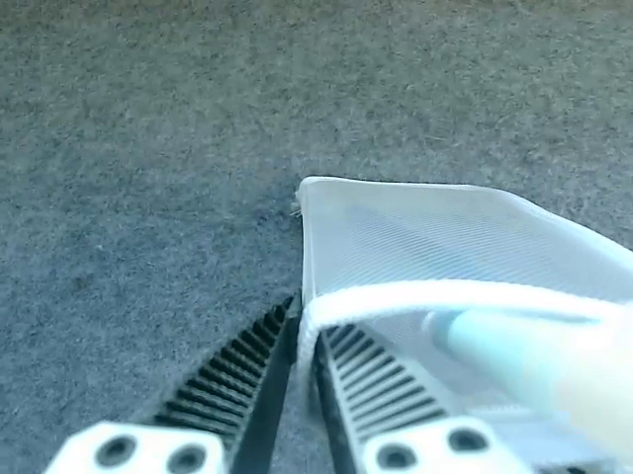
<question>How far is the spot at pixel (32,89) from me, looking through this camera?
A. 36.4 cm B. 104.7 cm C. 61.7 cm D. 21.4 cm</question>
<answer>A.</answer>
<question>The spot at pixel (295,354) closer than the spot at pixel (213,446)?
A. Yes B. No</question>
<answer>B.</answer>
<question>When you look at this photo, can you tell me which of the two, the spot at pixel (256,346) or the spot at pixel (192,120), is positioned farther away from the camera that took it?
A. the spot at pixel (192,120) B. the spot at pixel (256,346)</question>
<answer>A.</answer>
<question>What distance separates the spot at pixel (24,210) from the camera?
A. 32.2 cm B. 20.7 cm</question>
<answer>A.</answer>
